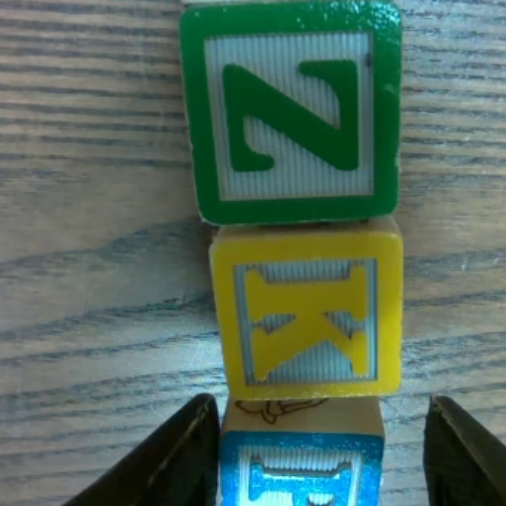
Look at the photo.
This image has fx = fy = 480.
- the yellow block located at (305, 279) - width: 3 cm
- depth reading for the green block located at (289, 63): 7 cm
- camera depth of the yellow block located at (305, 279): 8 cm
